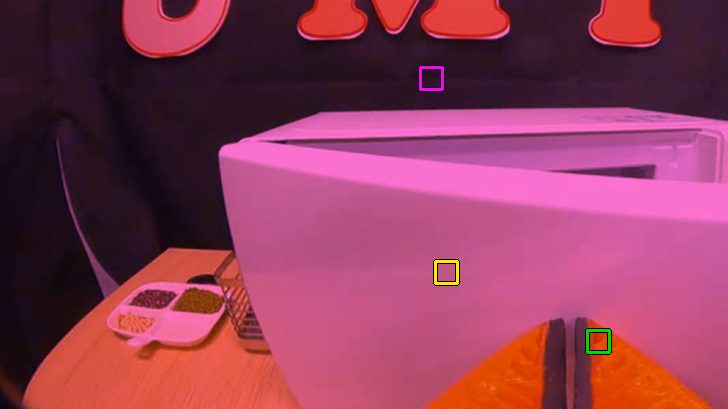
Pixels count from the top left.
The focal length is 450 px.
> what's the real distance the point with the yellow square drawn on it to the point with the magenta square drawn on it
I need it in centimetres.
63
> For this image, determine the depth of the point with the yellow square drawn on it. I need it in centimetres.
18
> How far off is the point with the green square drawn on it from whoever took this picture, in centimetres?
13
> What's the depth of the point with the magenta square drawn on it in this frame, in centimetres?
74
